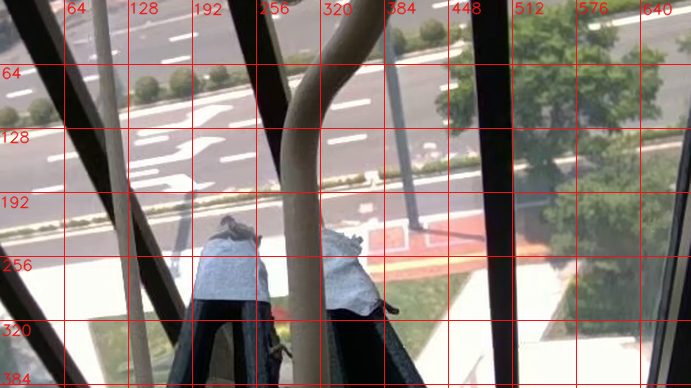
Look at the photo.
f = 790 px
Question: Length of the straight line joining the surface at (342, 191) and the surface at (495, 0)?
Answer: 19.1 cm

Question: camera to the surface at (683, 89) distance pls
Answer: 58.3 cm

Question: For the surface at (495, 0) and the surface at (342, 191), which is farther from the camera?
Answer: The surface at (342, 191)

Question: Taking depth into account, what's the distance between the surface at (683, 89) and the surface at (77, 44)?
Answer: 40.6 cm

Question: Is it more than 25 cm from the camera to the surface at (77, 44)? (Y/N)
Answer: Y

